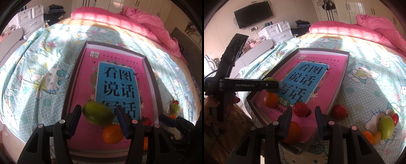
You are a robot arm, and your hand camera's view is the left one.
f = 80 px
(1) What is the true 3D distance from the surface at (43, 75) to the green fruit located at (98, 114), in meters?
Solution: roughly 0.182 meters
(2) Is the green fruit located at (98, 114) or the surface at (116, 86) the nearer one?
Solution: the green fruit located at (98, 114)
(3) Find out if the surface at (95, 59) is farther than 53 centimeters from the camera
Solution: no
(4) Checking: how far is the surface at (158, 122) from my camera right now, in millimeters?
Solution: roughly 142 millimeters
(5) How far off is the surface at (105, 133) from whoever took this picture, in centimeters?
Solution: roughly 11.4 centimeters
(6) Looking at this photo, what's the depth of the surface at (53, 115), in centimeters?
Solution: roughly 12.9 centimeters
